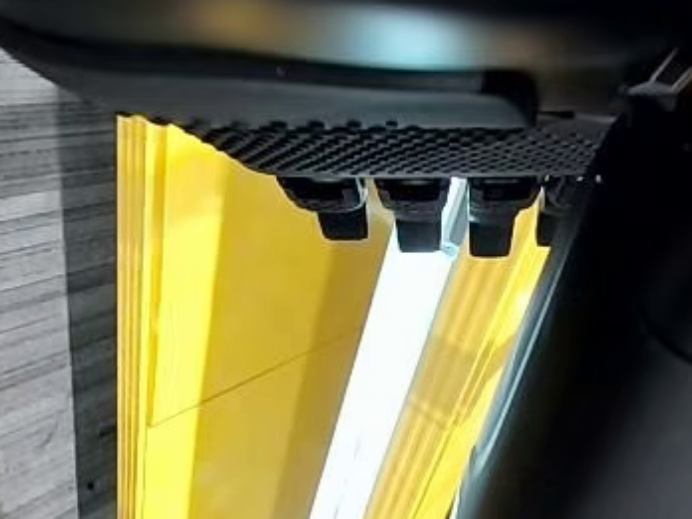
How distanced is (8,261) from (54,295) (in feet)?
0.263

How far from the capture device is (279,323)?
0.913 metres

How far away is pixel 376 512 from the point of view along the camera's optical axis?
1.874ft

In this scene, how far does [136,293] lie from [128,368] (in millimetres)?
121

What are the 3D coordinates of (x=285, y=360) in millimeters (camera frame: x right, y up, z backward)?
(-92, -162, -982)

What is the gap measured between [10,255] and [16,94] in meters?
0.195

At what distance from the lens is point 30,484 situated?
3.283 feet

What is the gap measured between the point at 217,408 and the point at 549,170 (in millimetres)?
876

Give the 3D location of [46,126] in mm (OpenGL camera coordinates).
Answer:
(-320, 144, -751)

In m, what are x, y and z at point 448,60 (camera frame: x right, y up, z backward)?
(0.008, 0.016, -0.050)

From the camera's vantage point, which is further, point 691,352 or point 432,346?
point 432,346

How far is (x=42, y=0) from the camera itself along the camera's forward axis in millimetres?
54

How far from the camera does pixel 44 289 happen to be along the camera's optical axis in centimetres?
85.1

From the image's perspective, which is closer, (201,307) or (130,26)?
(130,26)

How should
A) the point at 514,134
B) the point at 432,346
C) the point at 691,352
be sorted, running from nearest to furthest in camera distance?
the point at 691,352 → the point at 514,134 → the point at 432,346

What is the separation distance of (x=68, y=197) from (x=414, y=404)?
531mm

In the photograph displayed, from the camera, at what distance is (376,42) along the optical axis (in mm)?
50

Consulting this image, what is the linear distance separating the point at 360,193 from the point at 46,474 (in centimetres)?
102.7

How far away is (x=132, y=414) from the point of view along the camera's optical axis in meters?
0.828

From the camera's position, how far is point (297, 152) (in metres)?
0.092

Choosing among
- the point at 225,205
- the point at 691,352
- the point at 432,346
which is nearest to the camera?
the point at 691,352

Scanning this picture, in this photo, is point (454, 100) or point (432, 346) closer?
point (454, 100)

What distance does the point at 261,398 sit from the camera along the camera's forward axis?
98.3 centimetres
